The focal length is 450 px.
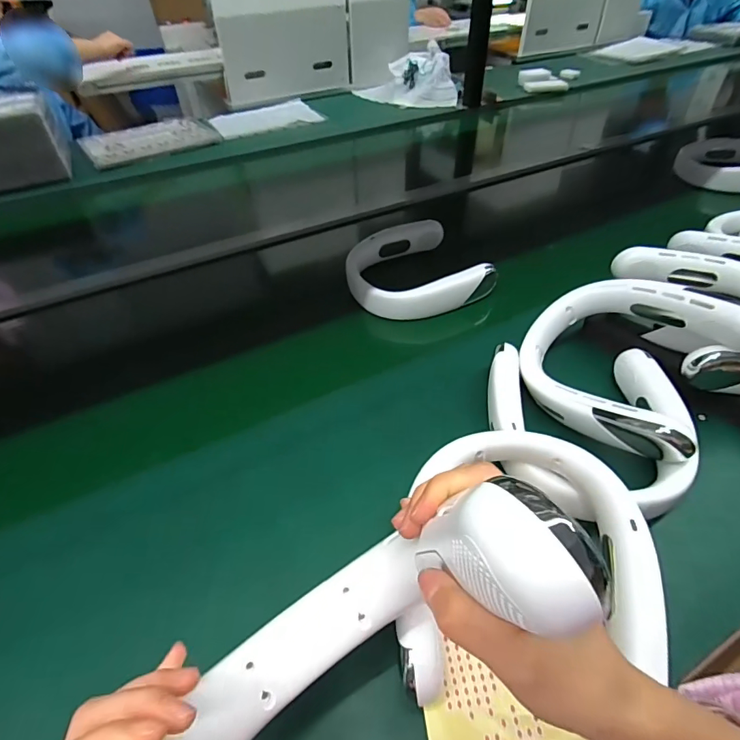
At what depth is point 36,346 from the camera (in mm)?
1537

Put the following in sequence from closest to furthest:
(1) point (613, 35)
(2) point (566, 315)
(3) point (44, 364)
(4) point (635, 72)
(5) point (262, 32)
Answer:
(2) point (566, 315)
(5) point (262, 32)
(3) point (44, 364)
(4) point (635, 72)
(1) point (613, 35)

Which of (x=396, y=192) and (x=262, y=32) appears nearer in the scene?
(x=262, y=32)

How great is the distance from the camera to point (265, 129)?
1272 mm

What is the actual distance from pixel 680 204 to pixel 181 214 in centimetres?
134.8

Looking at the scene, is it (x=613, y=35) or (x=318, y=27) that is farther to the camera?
(x=613, y=35)

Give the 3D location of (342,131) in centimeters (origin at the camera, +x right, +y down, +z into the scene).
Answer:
(-8.3, -73.2, 137.0)

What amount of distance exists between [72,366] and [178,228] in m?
0.674

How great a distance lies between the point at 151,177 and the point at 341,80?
0.747 m

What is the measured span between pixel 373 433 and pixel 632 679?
33.9 centimetres

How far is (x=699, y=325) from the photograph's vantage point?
458mm

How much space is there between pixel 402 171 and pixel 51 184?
3.987ft

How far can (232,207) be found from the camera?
1.492 meters

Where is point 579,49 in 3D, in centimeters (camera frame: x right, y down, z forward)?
(90.6, -139.0, 193.5)

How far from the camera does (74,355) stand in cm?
160.0

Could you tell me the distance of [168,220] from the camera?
1369 millimetres

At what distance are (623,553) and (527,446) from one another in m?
0.104

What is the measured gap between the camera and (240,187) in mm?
1448

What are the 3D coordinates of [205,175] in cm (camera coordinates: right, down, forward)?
(-49.4, -58.2, 133.9)

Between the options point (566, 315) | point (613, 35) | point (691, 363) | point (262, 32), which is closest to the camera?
point (691, 363)

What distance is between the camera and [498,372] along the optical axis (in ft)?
1.597

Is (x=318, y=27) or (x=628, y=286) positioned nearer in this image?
(x=628, y=286)

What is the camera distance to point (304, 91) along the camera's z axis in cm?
150.5
